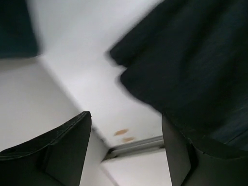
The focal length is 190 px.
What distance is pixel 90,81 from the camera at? 297 millimeters
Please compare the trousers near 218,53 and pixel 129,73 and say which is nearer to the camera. the trousers near 218,53
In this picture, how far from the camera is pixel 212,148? 73 millimeters
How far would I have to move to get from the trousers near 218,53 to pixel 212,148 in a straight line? 145 millimeters
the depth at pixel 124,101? 294 millimeters
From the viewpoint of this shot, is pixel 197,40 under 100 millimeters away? no
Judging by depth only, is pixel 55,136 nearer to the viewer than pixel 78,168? yes
